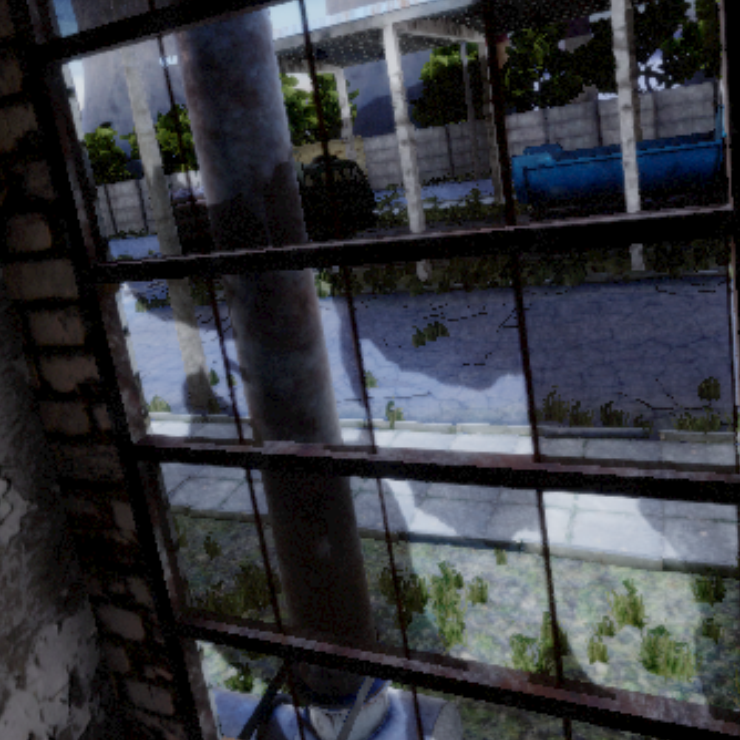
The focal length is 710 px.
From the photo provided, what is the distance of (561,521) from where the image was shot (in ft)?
31.2

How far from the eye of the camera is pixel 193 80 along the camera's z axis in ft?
12.5

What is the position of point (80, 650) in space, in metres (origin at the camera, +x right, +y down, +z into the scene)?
(-1.68, 1.59, 4.19)

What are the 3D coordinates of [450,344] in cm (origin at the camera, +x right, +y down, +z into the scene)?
(178, -67, 1644)

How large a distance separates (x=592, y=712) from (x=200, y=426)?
11.5 meters

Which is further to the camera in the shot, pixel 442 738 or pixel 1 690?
pixel 442 738

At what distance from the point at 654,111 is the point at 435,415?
35.9 metres

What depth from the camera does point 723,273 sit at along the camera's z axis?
18.3 meters

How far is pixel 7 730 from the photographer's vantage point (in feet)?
12.2

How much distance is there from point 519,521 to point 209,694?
19.1 ft

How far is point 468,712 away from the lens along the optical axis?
7.02 meters

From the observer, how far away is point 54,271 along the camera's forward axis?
341 cm

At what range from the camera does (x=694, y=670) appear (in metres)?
7.22

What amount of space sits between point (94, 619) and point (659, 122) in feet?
146

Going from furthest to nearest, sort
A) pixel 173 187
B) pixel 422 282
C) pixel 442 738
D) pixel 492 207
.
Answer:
pixel 173 187 > pixel 492 207 > pixel 422 282 > pixel 442 738

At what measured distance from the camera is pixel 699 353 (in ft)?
46.1

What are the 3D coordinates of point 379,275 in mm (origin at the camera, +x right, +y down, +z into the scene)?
(274, -3188, 23239)

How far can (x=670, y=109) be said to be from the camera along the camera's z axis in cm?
4127

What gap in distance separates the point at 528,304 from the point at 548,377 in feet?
15.7

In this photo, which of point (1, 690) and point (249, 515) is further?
point (249, 515)

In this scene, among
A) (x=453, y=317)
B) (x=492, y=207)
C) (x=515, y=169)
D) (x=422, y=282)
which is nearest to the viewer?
(x=453, y=317)

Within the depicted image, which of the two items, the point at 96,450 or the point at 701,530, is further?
the point at 701,530

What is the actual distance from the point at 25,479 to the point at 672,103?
4493 centimetres
